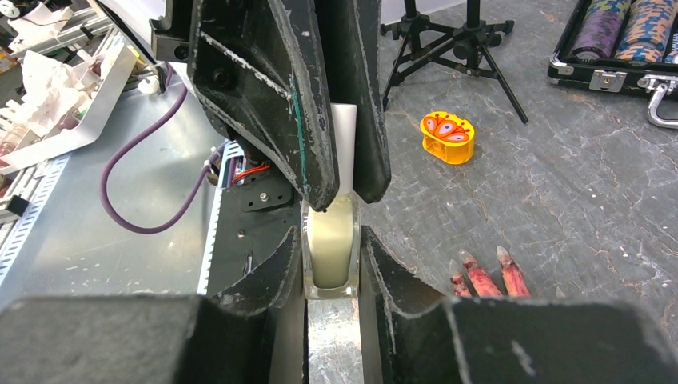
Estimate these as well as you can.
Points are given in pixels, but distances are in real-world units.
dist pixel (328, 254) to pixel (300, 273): 1.2 cm
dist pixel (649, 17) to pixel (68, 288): 76.7 cm
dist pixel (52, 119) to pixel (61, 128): 2.3 cm
